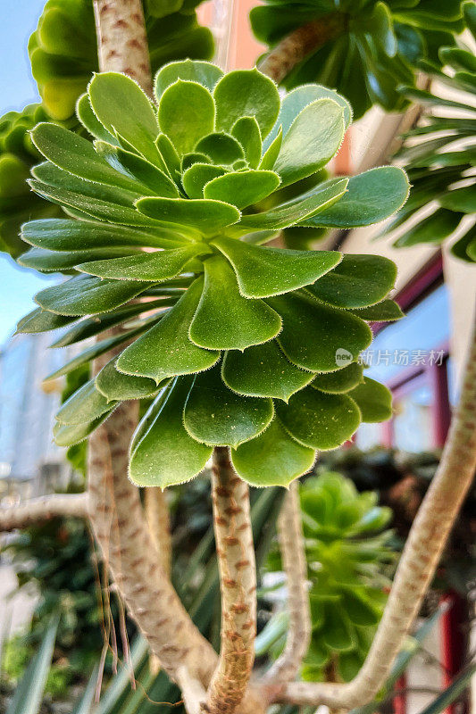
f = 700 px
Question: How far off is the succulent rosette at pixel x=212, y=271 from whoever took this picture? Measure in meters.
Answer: Somewhere near 0.311 meters.

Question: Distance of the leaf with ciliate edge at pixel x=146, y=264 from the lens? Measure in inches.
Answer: That's 11.3 inches.

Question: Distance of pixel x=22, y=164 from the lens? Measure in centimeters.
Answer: 38.7 centimeters or so.

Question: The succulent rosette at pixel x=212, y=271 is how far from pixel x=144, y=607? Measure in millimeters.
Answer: Somewhere around 174 millimeters.

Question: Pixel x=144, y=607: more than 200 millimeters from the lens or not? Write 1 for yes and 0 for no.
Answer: 1

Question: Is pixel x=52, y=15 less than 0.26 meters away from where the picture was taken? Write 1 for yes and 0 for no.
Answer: 0

